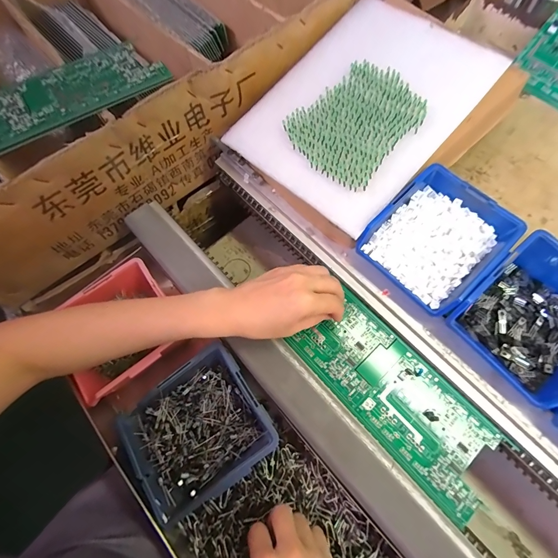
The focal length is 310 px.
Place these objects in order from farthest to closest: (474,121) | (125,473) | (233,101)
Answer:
(233,101) → (474,121) → (125,473)

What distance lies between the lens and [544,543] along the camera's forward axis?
35.2 centimetres

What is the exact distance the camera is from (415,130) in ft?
1.182

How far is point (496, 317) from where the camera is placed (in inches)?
13.03

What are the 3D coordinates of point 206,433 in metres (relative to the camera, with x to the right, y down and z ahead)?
(-0.077, 0.165, 0.335)

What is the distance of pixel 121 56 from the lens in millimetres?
369

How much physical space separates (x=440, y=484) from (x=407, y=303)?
17.5 cm

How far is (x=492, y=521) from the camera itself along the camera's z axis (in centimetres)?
36.7

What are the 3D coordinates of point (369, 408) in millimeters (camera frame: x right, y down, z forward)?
(94, 133, 322)

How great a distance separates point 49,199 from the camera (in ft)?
1.138

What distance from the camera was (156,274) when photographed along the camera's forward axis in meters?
0.426

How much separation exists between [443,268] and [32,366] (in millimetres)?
406

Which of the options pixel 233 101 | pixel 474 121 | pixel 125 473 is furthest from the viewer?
pixel 233 101

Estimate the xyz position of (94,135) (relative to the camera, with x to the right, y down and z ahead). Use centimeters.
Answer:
(-19.7, -15.3, 33.3)

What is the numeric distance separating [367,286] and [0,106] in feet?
1.481

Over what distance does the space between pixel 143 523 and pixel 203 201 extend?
0.422 meters

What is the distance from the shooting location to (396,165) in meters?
0.354

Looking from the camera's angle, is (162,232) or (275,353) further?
(162,232)

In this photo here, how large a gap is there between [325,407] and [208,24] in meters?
0.554

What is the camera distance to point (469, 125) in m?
0.367

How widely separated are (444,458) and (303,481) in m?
0.140

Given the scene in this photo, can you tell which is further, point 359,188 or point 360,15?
point 360,15

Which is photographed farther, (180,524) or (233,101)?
(233,101)
